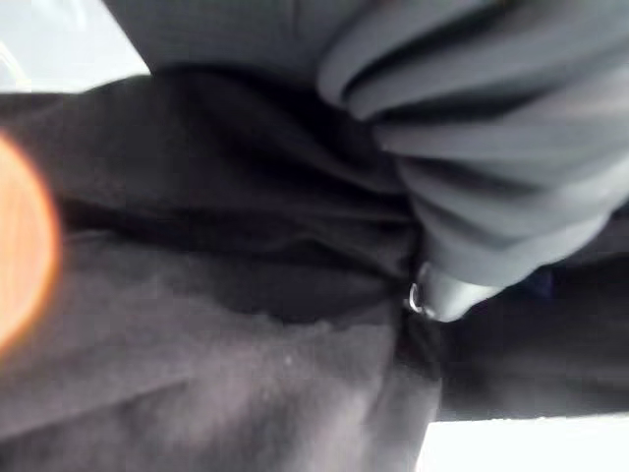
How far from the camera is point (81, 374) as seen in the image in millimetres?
68

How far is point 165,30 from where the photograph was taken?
0.07 metres

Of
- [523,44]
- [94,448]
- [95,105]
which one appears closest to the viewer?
[523,44]

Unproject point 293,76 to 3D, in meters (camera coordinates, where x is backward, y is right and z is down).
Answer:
(-0.065, -0.006, -0.038)

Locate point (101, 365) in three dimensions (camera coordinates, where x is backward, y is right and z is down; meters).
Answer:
(-0.070, -0.051, 0.025)

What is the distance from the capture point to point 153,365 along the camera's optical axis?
7.3cm

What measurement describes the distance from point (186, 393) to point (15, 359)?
3.7cm

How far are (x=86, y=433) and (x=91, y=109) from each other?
0.267 ft

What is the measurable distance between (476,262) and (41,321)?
0.10 metres

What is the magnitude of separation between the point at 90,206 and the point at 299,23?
0.07m

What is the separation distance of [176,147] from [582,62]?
0.09m

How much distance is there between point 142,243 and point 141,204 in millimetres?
12

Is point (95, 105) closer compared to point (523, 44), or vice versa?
point (523, 44)

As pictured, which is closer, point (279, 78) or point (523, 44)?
point (523, 44)

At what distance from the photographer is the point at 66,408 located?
2.56 inches

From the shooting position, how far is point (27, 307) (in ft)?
0.24

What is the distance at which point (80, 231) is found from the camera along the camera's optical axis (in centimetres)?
8.6

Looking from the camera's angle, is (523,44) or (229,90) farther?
(229,90)

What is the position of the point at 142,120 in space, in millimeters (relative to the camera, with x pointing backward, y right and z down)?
(-83, -49, -36)

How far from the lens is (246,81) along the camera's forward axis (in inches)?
2.81

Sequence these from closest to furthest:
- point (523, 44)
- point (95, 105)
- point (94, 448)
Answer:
point (523, 44), point (94, 448), point (95, 105)

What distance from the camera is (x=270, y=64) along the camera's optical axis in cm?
6.4

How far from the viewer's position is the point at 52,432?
0.207ft
